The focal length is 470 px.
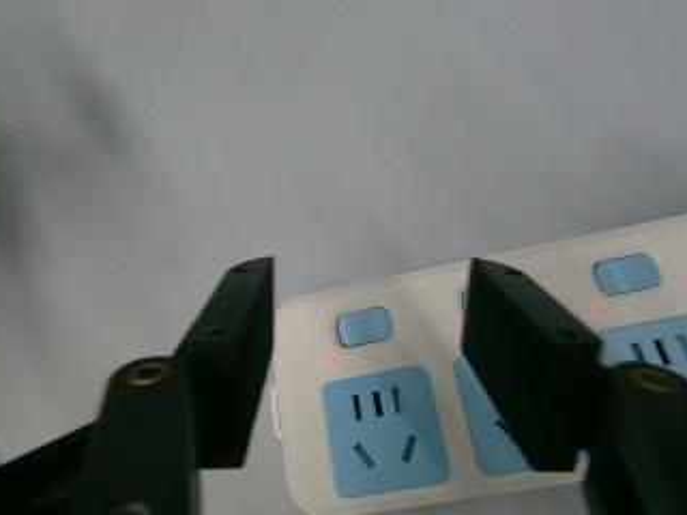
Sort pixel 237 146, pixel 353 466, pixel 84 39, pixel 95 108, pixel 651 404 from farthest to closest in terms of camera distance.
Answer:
pixel 84 39
pixel 95 108
pixel 237 146
pixel 353 466
pixel 651 404

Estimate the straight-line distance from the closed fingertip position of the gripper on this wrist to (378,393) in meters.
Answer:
0.047

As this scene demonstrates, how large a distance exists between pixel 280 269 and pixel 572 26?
0.173 metres

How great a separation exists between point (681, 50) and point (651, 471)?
0.216m

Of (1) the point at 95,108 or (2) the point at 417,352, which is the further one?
(1) the point at 95,108

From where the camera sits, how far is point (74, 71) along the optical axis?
271 mm

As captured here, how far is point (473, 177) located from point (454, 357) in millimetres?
87

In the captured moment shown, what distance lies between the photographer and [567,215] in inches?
7.32

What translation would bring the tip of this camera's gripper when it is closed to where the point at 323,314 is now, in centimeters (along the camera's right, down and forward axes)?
(-1.1, 1.1, 4.6)

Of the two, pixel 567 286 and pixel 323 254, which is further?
pixel 323 254

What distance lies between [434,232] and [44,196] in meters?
0.203

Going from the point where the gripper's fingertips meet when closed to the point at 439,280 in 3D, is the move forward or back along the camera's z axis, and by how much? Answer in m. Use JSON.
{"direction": "forward", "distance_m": 0.043}

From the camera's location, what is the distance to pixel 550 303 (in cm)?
8.4

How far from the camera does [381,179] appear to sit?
207 mm

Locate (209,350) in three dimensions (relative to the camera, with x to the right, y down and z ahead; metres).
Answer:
(-0.021, 0.015, 0.072)

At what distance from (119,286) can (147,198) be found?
0.046 metres

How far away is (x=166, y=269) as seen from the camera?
21.0 centimetres

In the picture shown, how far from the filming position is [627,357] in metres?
0.137

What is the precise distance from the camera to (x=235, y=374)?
7.2 cm

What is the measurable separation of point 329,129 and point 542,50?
103 mm

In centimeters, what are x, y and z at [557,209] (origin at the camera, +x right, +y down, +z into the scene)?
(8.4, -1.9, 18.8)

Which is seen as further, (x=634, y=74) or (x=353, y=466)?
(x=634, y=74)

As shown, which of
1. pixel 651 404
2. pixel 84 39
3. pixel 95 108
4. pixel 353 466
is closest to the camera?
pixel 651 404

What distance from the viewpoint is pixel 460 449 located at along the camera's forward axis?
5.31 inches

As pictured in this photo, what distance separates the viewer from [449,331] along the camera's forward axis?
0.148 meters

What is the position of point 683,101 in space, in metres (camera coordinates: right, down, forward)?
(0.138, -0.063, 0.194)

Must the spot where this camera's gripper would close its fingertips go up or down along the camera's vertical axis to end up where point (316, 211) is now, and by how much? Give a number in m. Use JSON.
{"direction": "up", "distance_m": 0.029}
